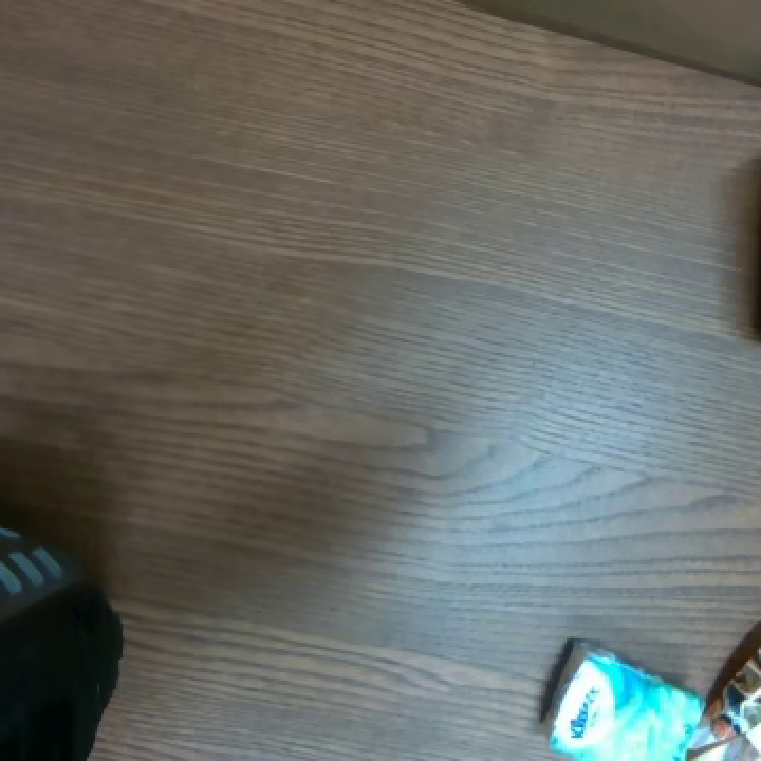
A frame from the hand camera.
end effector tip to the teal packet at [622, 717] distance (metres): 0.310
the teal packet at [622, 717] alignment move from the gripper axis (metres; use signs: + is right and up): 0.081, -0.243
